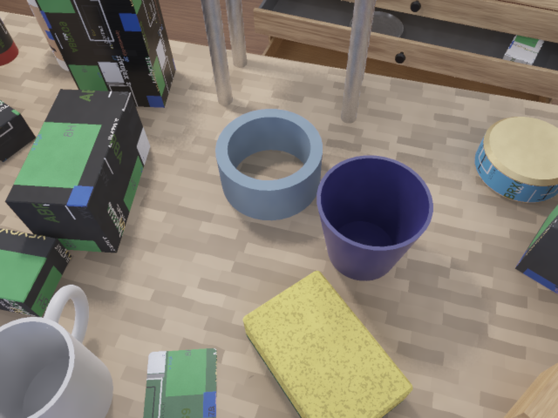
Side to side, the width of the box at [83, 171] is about ten centimetres.
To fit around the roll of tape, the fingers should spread nine centimetres.
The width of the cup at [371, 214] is nine centimetres.
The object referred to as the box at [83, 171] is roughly fourteen centimetres long.
